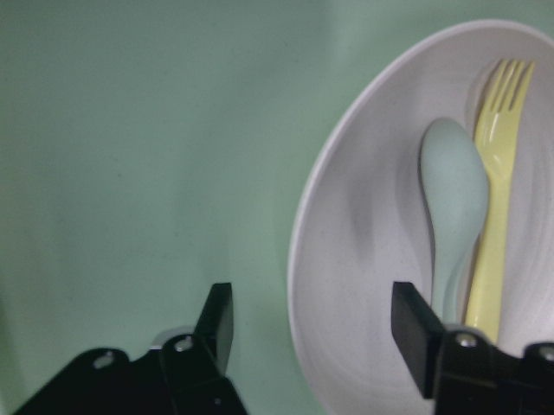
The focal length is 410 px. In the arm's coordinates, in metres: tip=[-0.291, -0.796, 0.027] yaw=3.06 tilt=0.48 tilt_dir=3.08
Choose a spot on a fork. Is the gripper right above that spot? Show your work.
Fork: at (497, 127)
Going straight down, the gripper lands at: (300, 294)
Error right in the picture ≈ 0.109 m
Error up in the picture ≈ 0.066 m
Picture right, in the arm's axes = (cos(yaw), sin(yaw)) = (cos(3.06), sin(3.06)) = (-0.997, 0.082)
Picture up, in the arm's axes = (-sin(yaw), cos(yaw)) = (-0.082, -0.997)
Move = error right × picture right + error up × picture up = 0.109 × (-0.997, 0.082) + 0.066 × (-0.082, -0.997) = (-0.114, -0.057) m
Target = tip + move = (-0.291, -0.796) + (-0.114, -0.057) = (-0.405, -0.853) m
Distance to move = √((-0.114)² + (-0.057)²) = 0.127 m
Lined up (within 0.02 m)? 0.127 ≥ 0.02, so no
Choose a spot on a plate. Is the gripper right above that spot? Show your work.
Plate: at (362, 233)
Going straight down, the gripper lands at: (300, 294)
Error right in the picture ≈ 0.033 m
Error up in the picture ≈ 0.021 m
Picture right, in the arm's axes = (cos(yaw), sin(yaw)) = (cos(3.06), sin(3.06)) = (-0.997, 0.082)
Picture up, in the arm's axes = (-sin(yaw), cos(yaw)) = (-0.082, -0.997)
Move = error right × picture right + error up × picture up = 0.033 × (-0.997, 0.082) + 0.021 × (-0.082, -0.997) = (-0.035, -0.018) m
Target = tip + move = (-0.291, -0.796) + (-0.035, -0.018) = (-0.326, -0.814) m
Distance to move = √((-0.035)² + (-0.018)²) = 0.039 m
Lined up (within 0.02 m)? 0.039 ≥ 0.02, so no
